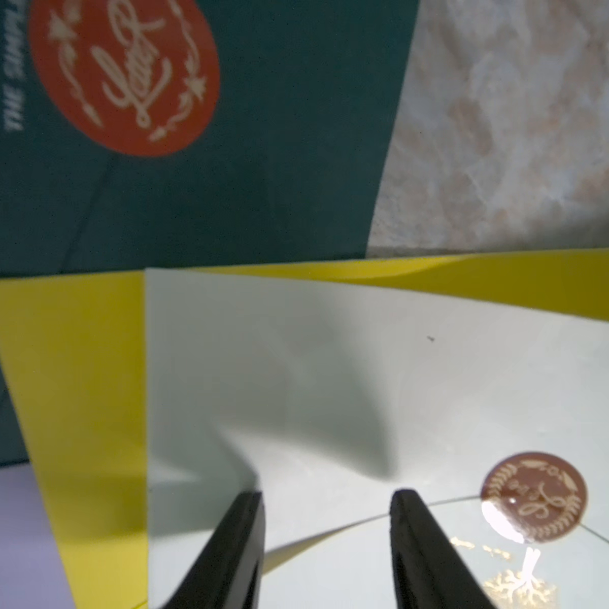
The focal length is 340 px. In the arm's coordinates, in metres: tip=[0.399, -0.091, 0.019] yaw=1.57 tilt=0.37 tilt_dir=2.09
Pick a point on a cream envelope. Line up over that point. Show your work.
Cream envelope: pixel (331, 394)
Going straight down, the gripper lands at: (315, 471)
Offset right in the image ≈ 0.006 m
Offset up in the image ≈ 0.023 m
Image right, in the arm's axes = (cos(yaw), sin(yaw)) = (cos(1.57), sin(1.57)) = (0.001, 1.000)
Image up, in the arm's axes = (-sin(yaw), cos(yaw)) = (-1.000, 0.001)
Move = offset right × image right + offset up × image up = 0.006 × (0.001, 1.000) + 0.023 × (-1.000, 0.001) = (-0.023, 0.006) m
Target = tip + move = (0.399, -0.091) + (-0.023, 0.006) = (0.376, -0.085) m
Distance to move = √((-0.023)² + 0.006²) = 0.024 m
Lined up to begin with (within 0.02 m)? 0.024 ≥ 0.02, so no
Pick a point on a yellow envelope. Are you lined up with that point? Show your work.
Yellow envelope: pixel (64, 324)
Going straight down, the gripper lands at: (315, 471)
Offset right in the image ≈ -0.059 m
Offset up in the image ≈ 0.050 m
Image right, in the arm's axes = (cos(yaw), sin(yaw)) = (cos(1.57), sin(1.57)) = (0.001, 1.000)
Image up, in the arm's axes = (-sin(yaw), cos(yaw)) = (-1.000, 0.001)
Move = offset right × image right + offset up × image up = -0.059 × (0.001, 1.000) + 0.050 × (-1.000, 0.001) = (-0.050, -0.059) m
Target = tip + move = (0.399, -0.091) + (-0.050, -0.059) = (0.349, -0.150) m
Distance to move = √((-0.050)² + (-0.059)²) = 0.077 m
Lined up (within 0.02 m)? 0.077 ≥ 0.02, so no
